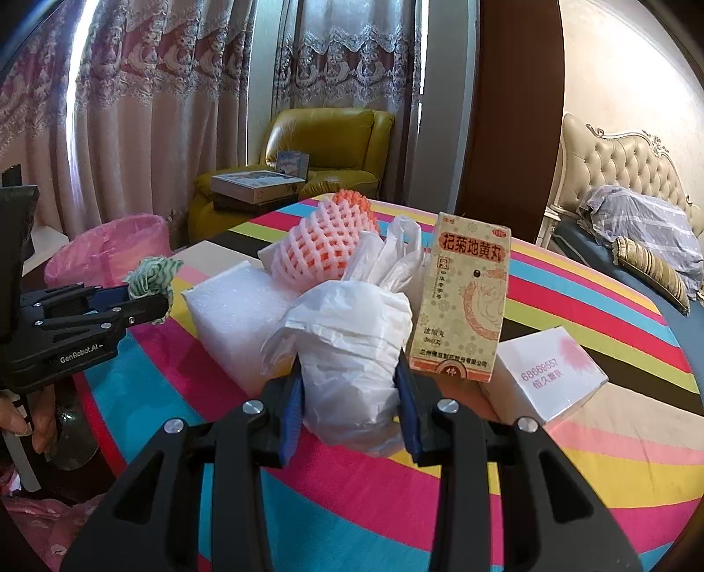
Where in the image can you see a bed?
[629, 220]

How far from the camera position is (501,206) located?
665 mm

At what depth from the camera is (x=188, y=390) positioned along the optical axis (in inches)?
6.04

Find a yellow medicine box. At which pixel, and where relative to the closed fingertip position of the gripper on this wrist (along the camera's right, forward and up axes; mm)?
[467,299], offset (64, 14, 31)

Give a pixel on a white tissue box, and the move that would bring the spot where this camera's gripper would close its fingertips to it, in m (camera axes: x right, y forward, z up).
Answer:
(550, 374), offset (0.129, 0.006, -0.019)

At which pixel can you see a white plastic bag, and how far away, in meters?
(348,348), 0.097 meters

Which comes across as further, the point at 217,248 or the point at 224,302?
the point at 217,248

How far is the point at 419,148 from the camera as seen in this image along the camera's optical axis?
1401mm

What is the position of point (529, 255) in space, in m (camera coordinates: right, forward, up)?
(0.297, 0.380, 0.056)

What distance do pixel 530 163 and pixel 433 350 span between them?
73.8cm

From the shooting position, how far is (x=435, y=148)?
4.457ft

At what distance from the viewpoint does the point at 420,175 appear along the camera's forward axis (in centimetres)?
148.2

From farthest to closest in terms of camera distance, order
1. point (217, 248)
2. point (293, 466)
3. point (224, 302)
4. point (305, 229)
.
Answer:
point (217, 248) → point (305, 229) → point (224, 302) → point (293, 466)

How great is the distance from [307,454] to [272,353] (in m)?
0.069

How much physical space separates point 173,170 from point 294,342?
5.027ft

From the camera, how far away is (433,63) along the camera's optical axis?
42.56 inches

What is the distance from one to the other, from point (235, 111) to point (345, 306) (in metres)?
1.757

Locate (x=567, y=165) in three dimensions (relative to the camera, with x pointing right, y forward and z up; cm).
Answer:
(147.6, 126.6, 84.6)

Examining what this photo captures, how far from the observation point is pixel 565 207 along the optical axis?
55.32 inches

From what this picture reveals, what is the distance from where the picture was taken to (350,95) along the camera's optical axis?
60.41 inches

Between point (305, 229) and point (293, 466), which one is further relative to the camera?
point (305, 229)
